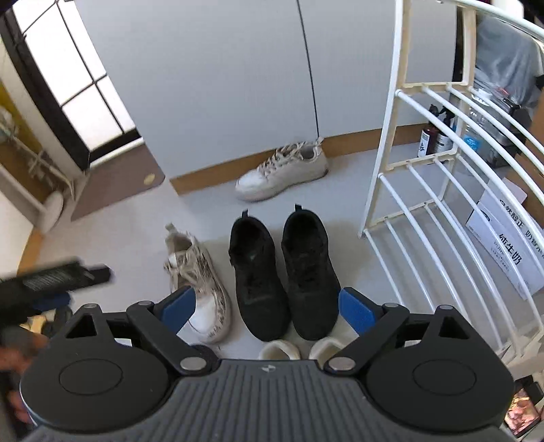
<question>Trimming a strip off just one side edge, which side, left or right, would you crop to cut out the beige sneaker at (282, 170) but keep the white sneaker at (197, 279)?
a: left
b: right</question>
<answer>b</answer>
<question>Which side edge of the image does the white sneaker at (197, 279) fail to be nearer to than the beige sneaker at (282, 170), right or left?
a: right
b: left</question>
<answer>a</answer>
